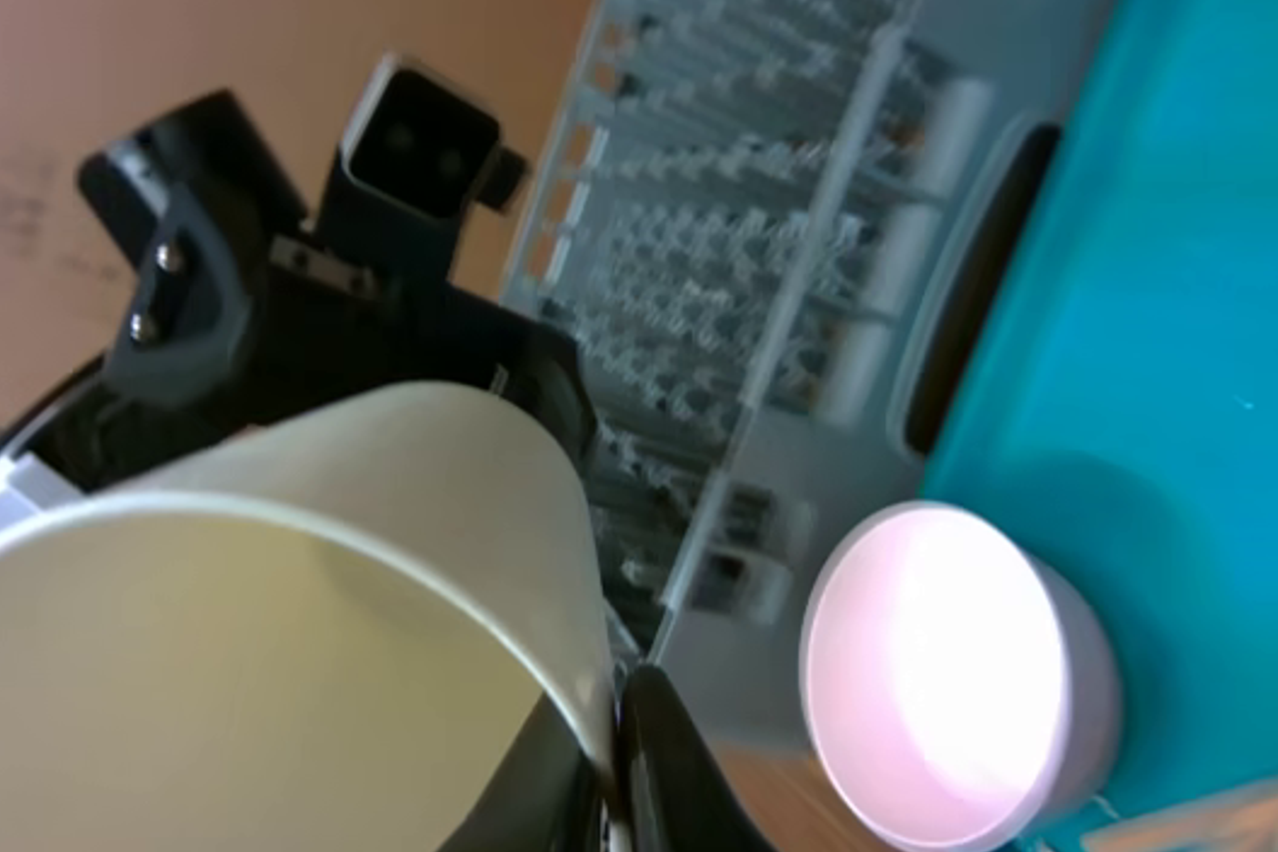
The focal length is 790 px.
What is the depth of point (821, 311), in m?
0.328
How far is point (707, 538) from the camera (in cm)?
33.6
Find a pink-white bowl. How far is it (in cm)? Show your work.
Location: (962, 683)
Edges: (816, 745), (1083, 603)
Size in pixels = √((1083 − 816)² + (745 − 603)²) = 302 px
Physical size ≈ 11.5 cm
Depth = focal length × physical size / size in pixels = 790 × 11.5 / 302 = 30.1 cm
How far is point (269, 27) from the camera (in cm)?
80.0
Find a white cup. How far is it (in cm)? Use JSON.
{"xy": [231, 664], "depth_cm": 11.9}
